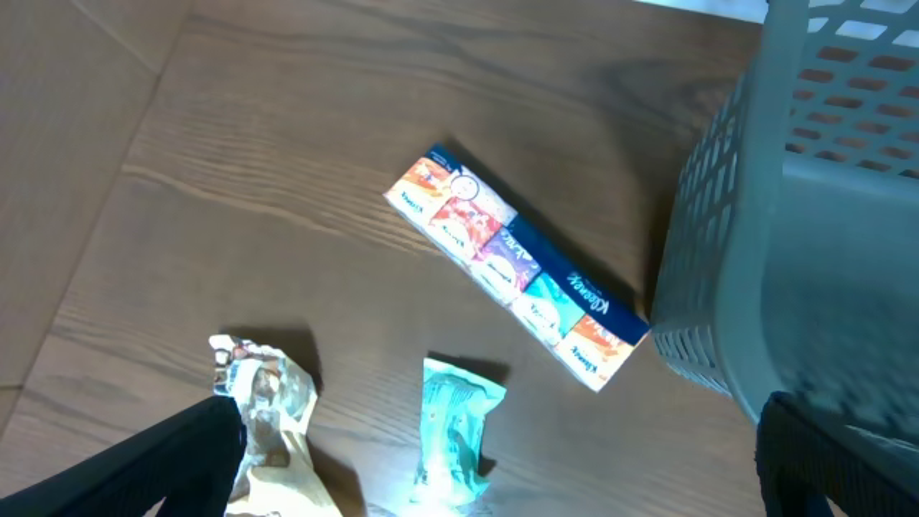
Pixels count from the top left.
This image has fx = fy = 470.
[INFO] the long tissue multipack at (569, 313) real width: 73 mm
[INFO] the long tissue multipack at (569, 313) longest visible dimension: 264 mm
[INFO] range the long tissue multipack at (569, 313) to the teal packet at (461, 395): 122 mm
